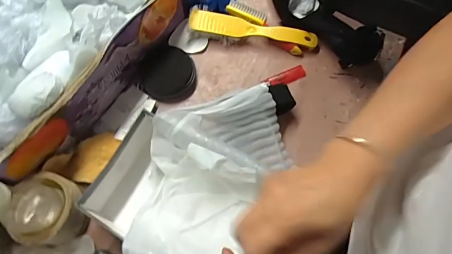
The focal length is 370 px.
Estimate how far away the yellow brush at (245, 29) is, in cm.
65.3
